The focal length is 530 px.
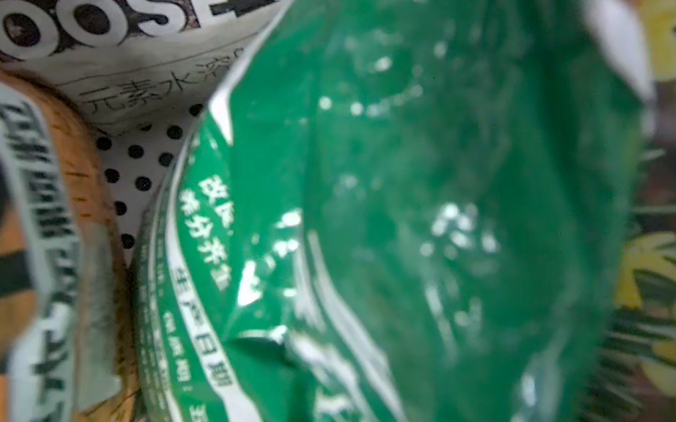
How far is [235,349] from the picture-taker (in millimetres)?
96

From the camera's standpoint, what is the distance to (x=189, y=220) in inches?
4.17

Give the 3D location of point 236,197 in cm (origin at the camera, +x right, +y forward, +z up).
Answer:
(-1.8, 9.6, 0.3)

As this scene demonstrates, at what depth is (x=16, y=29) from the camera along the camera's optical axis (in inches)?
5.31

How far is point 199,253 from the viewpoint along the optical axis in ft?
0.341

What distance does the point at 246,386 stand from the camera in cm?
9.5

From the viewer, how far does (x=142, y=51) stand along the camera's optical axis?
0.157 metres

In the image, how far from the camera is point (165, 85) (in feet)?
0.570

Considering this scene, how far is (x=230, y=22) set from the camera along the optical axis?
15.8 cm

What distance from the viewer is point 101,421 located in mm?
126

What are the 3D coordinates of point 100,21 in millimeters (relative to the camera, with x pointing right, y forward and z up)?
(-64, 143, 48)
